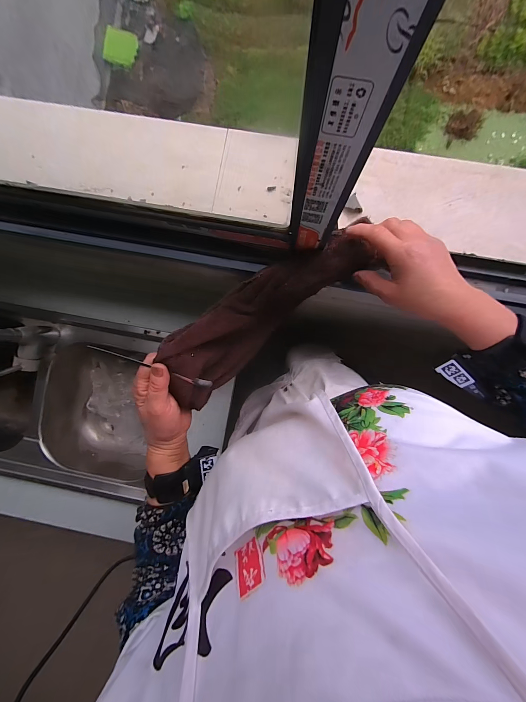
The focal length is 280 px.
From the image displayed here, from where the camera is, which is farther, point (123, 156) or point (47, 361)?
point (47, 361)

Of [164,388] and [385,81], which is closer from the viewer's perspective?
[385,81]

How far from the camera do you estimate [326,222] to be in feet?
0.971

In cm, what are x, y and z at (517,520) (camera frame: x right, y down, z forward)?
(12.8, 8.6, 14.0)

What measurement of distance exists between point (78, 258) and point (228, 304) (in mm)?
312

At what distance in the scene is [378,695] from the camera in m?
0.116

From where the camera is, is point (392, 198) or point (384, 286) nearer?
point (384, 286)

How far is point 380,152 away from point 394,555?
488 millimetres

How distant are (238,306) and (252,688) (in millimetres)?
370

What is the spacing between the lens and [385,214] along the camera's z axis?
0.403 metres

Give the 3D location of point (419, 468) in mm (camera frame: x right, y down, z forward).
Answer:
(104, 78, 183)

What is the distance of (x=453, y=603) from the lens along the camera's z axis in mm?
123

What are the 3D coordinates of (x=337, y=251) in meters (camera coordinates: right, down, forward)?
(0.099, -0.131, 0.366)

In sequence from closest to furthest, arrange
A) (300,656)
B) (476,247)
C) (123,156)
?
(300,656) < (476,247) < (123,156)

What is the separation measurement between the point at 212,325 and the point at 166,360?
80 mm

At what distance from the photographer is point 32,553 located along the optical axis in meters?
1.681

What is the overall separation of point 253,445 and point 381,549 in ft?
0.442

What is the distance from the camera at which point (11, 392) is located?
0.838 m

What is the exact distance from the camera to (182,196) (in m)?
0.419

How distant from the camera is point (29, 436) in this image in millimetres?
672

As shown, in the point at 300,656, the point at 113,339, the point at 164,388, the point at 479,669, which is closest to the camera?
the point at 479,669

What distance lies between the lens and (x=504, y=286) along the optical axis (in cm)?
40.2

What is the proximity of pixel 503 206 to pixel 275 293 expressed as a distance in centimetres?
35.0
